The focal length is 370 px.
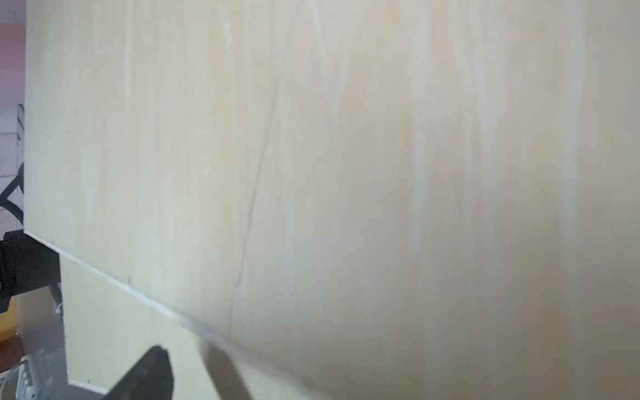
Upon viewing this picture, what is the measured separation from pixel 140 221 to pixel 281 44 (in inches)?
3.12

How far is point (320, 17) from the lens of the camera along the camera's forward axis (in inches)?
2.45

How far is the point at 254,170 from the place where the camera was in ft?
0.262

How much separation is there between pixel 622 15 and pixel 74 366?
232mm

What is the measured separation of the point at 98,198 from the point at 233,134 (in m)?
0.093

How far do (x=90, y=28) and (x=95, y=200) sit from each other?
6.5 centimetres

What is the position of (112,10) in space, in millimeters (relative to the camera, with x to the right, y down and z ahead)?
(-75, -64, 124)

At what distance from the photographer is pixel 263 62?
73mm

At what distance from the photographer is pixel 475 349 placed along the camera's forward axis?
0.067 m

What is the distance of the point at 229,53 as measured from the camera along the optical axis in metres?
0.080

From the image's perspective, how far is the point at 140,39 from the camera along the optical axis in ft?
0.362

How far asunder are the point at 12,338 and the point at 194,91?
81.9cm

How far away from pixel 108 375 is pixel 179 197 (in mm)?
97

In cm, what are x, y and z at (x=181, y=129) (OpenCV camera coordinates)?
(-3.8, -1.8, 9.8)

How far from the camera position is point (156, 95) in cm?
10.6

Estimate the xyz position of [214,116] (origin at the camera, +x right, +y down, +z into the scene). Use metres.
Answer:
(-0.026, -0.019, 0.087)

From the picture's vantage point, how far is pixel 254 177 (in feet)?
0.263

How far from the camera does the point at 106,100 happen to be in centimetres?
13.2
